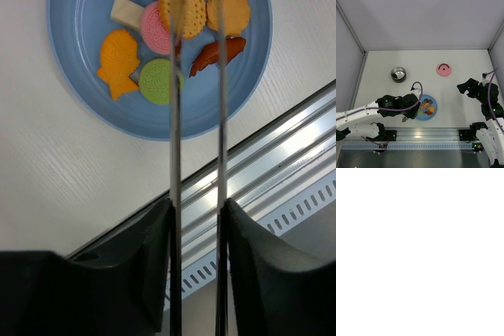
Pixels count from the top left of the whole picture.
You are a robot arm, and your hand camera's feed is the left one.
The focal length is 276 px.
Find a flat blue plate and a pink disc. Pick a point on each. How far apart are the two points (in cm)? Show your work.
Flat blue plate: pixel (80, 63), depth ≈ 25.1 cm
Pink disc: pixel (155, 28), depth ≈ 24.6 cm
Gap in the image plane ≈ 7.6 cm
Depth gap = 25.1 - 24.6 = 0.5 cm
Distance = √(gap in the image plane² + depth gap²) = √(7.6² + 0.5²) = 7.6 cm
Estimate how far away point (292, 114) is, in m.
0.313
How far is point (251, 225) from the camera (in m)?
0.104
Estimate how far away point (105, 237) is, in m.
0.329
